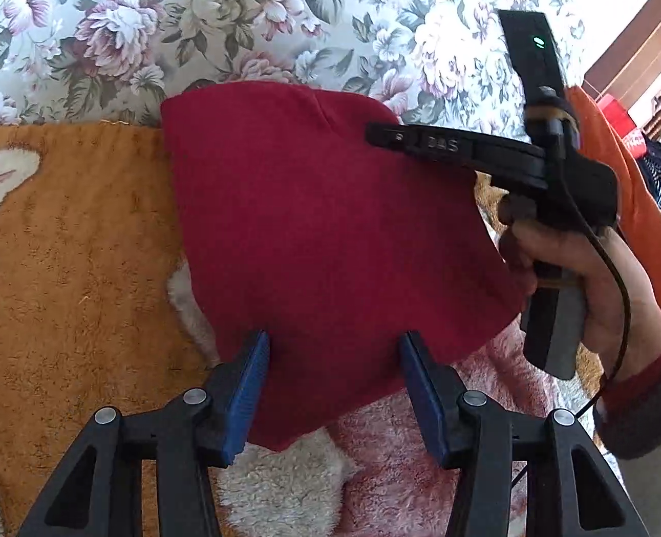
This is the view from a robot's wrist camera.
Along the viewing direction, how far away is pixel column 226, row 320? Write numbers in words.
Fourteen centimetres
Compute the depth of pixel column 598, row 347 in camera coordinates. Write numbers in words.
Thirteen centimetres
What's the depth to pixel column 94, row 142? Write numbers in words.
Twenty centimetres
Tell me by how much pixel column 169, row 348 is farther from the camera than pixel column 558, row 465. Write numbers in words.
Ten centimetres
